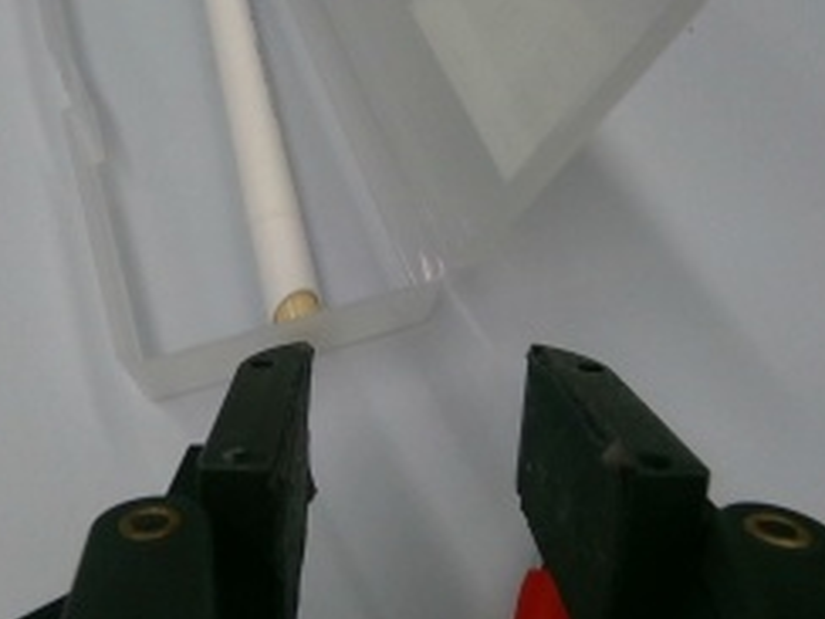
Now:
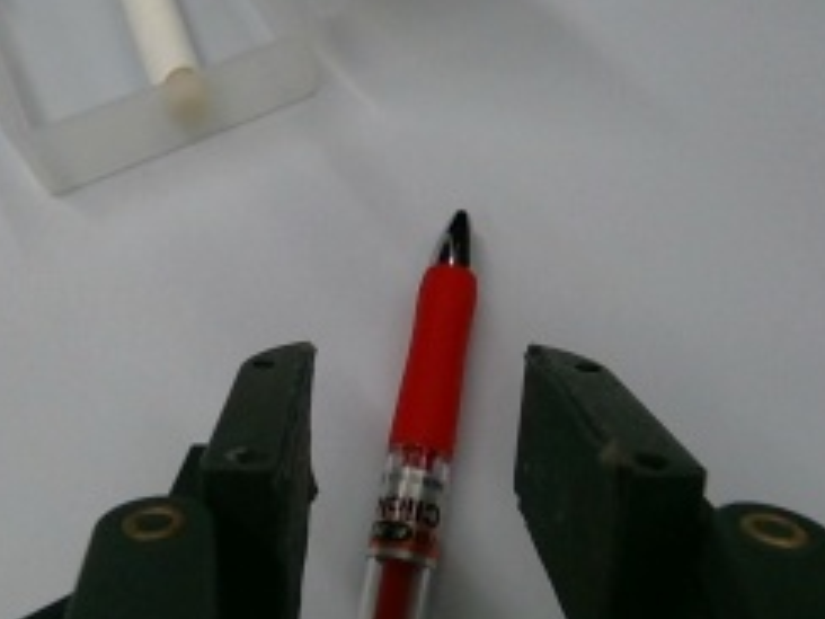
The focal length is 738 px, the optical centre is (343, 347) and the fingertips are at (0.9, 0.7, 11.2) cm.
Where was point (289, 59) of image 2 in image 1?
[413, 300]
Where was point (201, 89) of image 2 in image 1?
[318, 318]
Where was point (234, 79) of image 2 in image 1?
[355, 315]
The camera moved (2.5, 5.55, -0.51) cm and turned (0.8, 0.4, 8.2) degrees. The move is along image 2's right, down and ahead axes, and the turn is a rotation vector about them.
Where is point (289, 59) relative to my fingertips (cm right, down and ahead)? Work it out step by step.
In image 1: (413, 300)
Lens distortion: small
Without the rotation = (413, 300) rotated by (-0.8, -0.4, -8.2) degrees = (401, 301)
Disparity in y = 301 - 59 = 242 px
Pixels from centre = 301 - 347 = -46 px
Depth = (focal length * move down - pixels from centre * move ahead) / disparity = (738 * 5.55 - (-46) * (-0.51)) / 242 = (4095.9 - 23.46) / 242 = 4072.44 / 242 = 16.8 cm
Right of the camera = (x - centre x) * depth / focal length = (289 - 343) * 16.8 / 738 = -1.2 cm
Down from the camera = (y - centre y) * depth / focal length = (59 - 347) * 16.8 / 738 = -6.6 cm
From the fingertips = (right, down, depth) - fingertips = (-1.2, -6.6, 16.8) - (0.9, 0.7, 11.2) = (-2.1, -7.3, 5.6) cm
Would the fingertips close on that exact spot? no
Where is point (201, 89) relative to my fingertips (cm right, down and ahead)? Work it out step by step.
In image 1: (318, 318)
Lens distortion: small
Without the rotation = (318, 318) rotated by (-0.8, -0.4, -8.2) degrees = (310, 333)
Disparity in y = 333 - 89 = 244 px
Pixels from centre = 333 - 347 = -14 px
Depth = (focal length * move down - pixels from centre * move ahead) / disparity = (738 * 5.55 - (-14) * (-0.51)) / 244 = (4095.9 - 7.14) / 244 = 4088.76 / 244 = 16.8 cm
Right of the camera = (x - centre x) * depth / focal length = (201 - 343) * 16.8 / 738 = -3.2 cm
Down from the camera = (y - centre y) * depth / focal length = (89 - 347) * 16.8 / 738 = -5.9 cm
From the fingertips = (right, down, depth) - fingertips = (-3.2, -5.9, 16.8) - (0.9, 0.7, 11.2) = (-4.1, -6.6, 5.6) cm
Would the fingertips close on that exact spot? no
